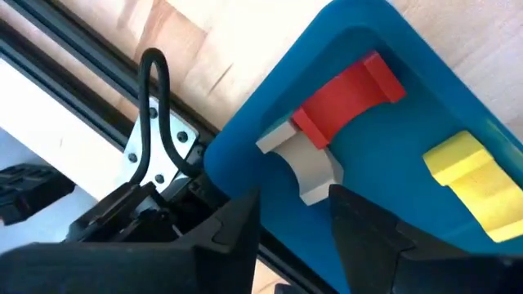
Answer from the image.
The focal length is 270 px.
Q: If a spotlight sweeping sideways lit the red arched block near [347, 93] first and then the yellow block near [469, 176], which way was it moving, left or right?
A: right
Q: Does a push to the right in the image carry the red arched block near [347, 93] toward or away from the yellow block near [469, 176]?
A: toward
